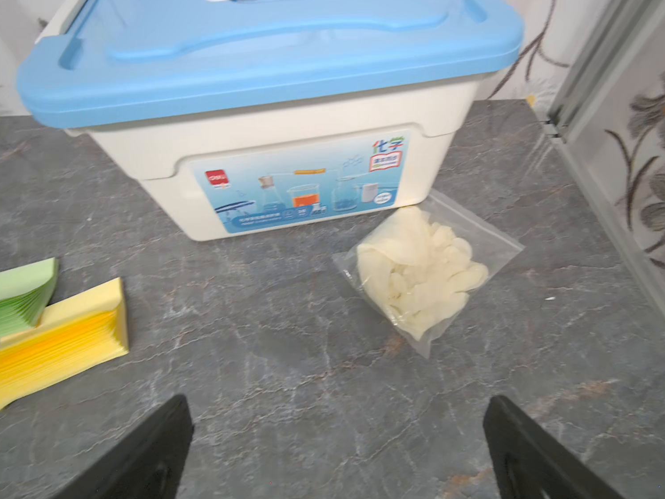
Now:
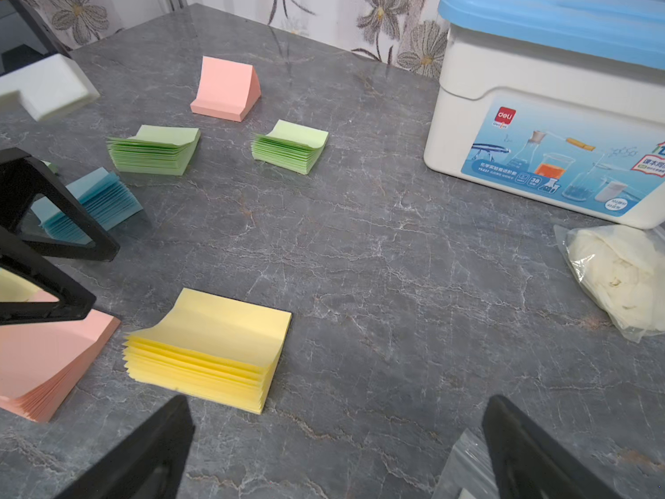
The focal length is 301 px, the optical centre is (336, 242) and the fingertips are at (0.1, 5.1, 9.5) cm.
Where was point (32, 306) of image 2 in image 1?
out of view
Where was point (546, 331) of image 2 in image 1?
[356, 385]
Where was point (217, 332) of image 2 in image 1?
out of view
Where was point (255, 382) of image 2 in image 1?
out of view
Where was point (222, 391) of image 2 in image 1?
out of view
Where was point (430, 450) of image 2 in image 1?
out of view
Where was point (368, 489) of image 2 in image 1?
out of view
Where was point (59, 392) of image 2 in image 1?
out of view
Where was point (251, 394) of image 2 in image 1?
out of view
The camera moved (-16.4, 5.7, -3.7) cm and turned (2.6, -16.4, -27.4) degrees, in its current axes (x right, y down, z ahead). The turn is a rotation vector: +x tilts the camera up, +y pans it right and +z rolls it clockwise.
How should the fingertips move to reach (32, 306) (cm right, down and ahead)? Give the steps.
Match in image 1: out of view, so can't triangulate
Depth ≈ 16.5 cm
Right of the camera ≈ -16.8 cm
Down from the camera ≈ 3.3 cm
Offset = (right, down, depth) - fingertips = (-16.8, 3.3, 16.5) - (0.1, 5.1, 9.5) = (-16.9, -1.8, 7.0) cm
Would closing now pinch that exact spot? no
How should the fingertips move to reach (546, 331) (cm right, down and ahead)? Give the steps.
Match in image 1: (356, 385)
Lens distortion: small
Corrected for the turn = (356, 385) rotated by (-2.6, 16.4, 27.4) degrees = (367, 419)
Parallax in x = 367 - 546 = -179 px
Pixels from centre = 367 - 336 = 31 px
Depth = (focal length · move right - pixels from centre · move ahead) / parallax = (301 · (-16.4) - 31 · (-3.7)) / (-179) = (-4936.4 - (-114.7)) / (-179) = -4821.7 / (-179) = 26.9 cm
Right of the camera ≈ 18.8 cm
Down from the camera ≈ 7.5 cm
Offset = (right, down, depth) - fingertips = (18.8, 7.5, 26.9) - (0.1, 5.1, 9.5) = (18.7, 2.4, 17.4) cm
Would closing now pinch that exact spot? no
